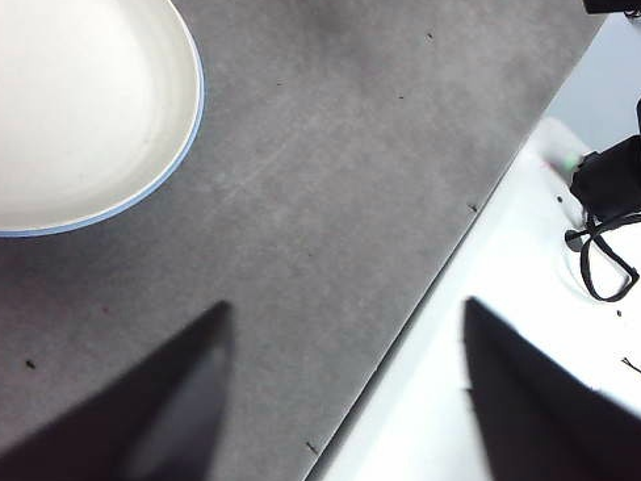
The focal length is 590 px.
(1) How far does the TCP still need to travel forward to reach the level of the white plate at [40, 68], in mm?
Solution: About 203 millimetres
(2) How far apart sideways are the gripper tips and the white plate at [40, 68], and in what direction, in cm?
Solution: 16.1 centimetres to the left
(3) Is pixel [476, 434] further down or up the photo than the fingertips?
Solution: Down
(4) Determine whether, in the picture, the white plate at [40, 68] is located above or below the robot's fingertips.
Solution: Above
